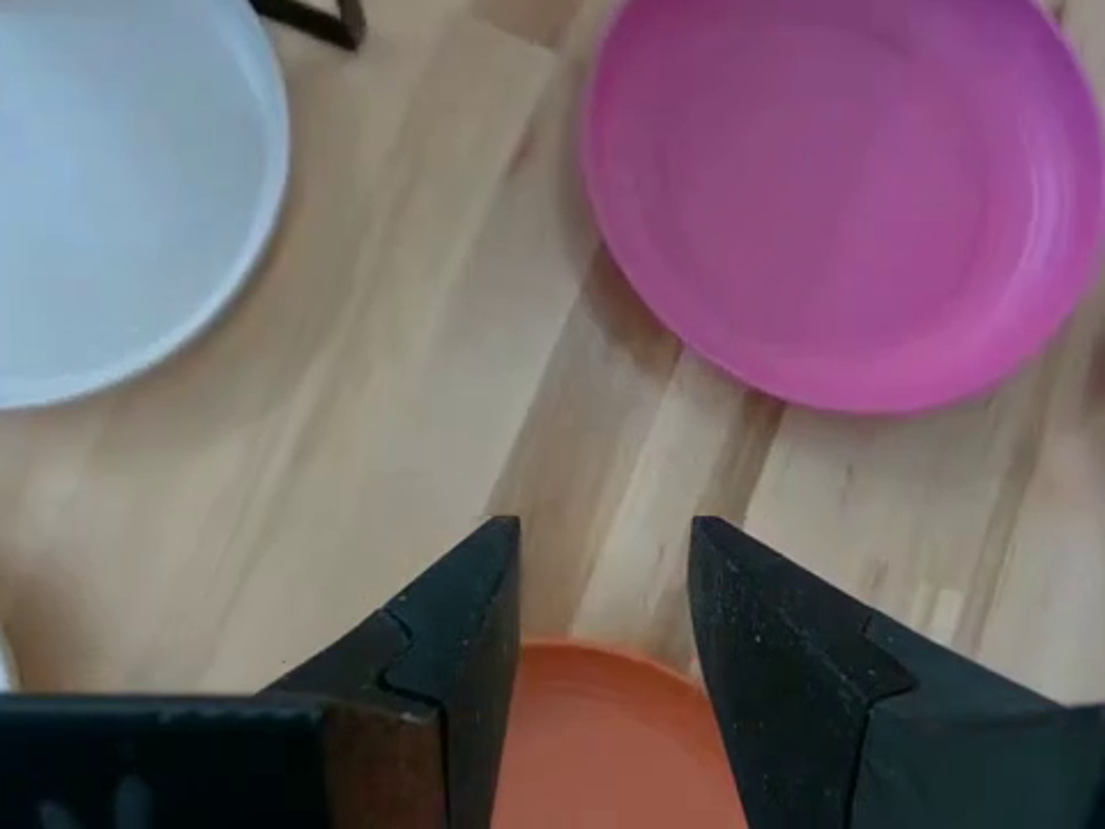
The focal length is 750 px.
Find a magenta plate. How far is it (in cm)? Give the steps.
Position in the image: (848, 146)
Edge pixels: (595, 206), (1103, 206)
Size in the image = 1103 − 595 = 508 px
Real size ≈ 19.0 cm
Distance from the camera = focal length × real size ÷ size in the image = 750 × 19.0 ÷ 508 = 28.1 cm
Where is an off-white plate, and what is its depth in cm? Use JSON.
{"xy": [49, 134], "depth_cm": 27.2}
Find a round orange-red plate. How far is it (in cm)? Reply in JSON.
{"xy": [613, 756], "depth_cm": 25.2}
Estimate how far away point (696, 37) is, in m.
0.289
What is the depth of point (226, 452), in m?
0.262
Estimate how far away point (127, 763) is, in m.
0.035
